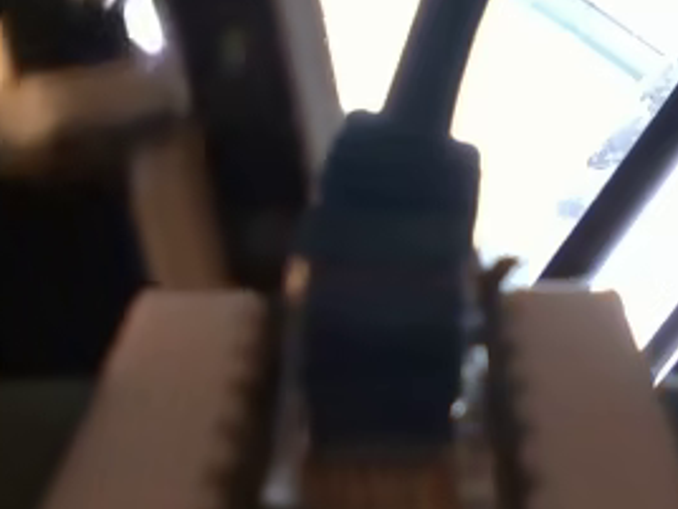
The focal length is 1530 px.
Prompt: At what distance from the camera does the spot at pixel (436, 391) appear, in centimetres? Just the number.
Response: 11

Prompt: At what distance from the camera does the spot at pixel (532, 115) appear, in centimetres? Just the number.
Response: 344

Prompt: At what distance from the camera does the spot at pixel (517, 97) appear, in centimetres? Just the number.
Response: 345

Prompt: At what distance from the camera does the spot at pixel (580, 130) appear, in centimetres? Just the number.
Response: 340

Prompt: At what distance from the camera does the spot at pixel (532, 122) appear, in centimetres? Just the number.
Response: 344

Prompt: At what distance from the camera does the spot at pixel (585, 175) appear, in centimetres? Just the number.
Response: 341

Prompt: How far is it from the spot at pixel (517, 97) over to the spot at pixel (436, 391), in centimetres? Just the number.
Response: 338

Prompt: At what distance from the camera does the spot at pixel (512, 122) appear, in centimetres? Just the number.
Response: 346

